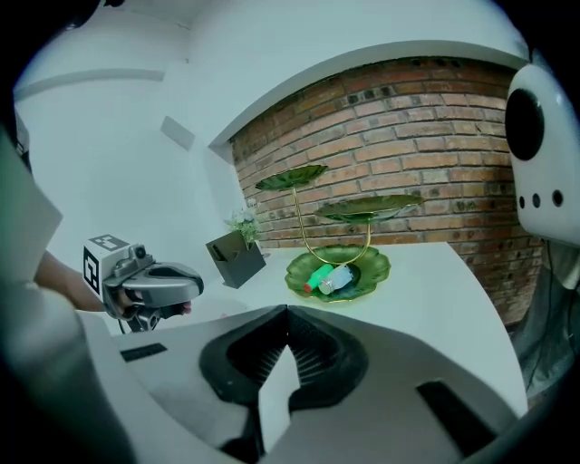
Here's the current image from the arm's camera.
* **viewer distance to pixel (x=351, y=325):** 7.0cm
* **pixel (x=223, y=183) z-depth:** 73.5cm
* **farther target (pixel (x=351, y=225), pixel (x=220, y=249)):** pixel (x=351, y=225)
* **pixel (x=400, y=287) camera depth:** 23.7cm
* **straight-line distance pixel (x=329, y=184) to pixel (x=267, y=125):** 44.4cm
